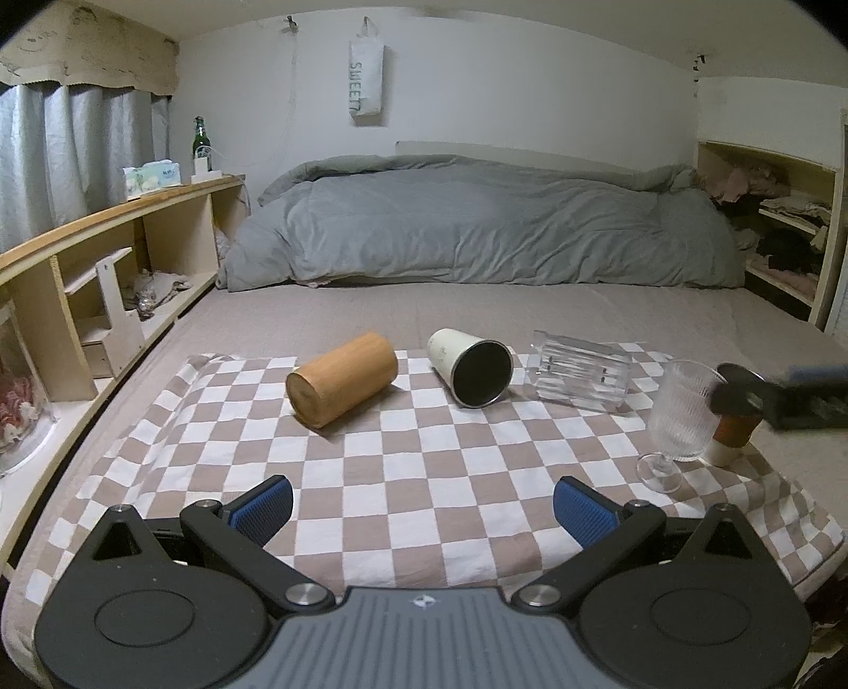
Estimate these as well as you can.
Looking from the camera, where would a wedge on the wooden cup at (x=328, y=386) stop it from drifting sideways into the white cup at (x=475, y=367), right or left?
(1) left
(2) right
(2)
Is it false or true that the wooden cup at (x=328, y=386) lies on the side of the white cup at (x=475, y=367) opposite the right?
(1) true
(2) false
(1)
